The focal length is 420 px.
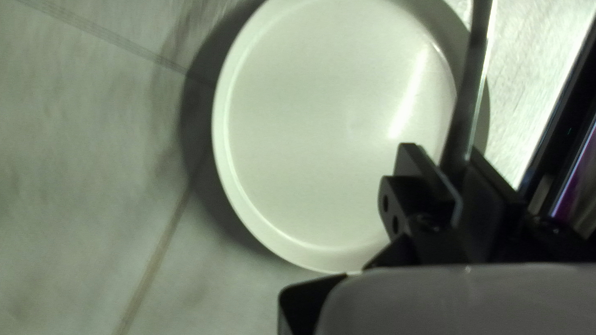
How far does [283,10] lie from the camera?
12.87 inches

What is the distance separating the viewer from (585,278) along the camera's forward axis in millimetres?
82

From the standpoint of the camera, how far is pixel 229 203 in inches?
13.36

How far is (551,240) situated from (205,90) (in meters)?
0.262

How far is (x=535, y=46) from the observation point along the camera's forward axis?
426 millimetres

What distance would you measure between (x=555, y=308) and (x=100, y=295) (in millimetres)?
319

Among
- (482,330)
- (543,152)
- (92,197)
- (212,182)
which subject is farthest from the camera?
(543,152)

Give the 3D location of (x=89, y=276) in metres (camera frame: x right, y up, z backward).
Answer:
(-0.160, -0.084, -0.309)

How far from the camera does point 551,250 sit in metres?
0.109

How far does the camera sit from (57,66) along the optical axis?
0.284m

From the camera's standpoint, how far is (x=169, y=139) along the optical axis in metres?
0.316

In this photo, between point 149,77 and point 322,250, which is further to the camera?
point 322,250

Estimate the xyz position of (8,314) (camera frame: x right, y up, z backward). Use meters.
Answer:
(-0.214, -0.109, -0.292)

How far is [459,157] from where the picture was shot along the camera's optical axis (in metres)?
0.146

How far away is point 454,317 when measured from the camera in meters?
0.073

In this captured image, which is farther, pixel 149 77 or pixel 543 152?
pixel 543 152

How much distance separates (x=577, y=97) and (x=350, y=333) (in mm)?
479

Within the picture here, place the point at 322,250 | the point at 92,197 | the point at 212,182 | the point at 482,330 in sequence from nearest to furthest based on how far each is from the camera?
the point at 482,330
the point at 92,197
the point at 212,182
the point at 322,250

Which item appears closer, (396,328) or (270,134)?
(396,328)

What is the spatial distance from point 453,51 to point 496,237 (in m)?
0.296

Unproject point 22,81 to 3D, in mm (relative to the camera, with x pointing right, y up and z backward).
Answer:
(-190, 59, -277)

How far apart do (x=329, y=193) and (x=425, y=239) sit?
0.838 feet

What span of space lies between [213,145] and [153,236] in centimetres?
9.0
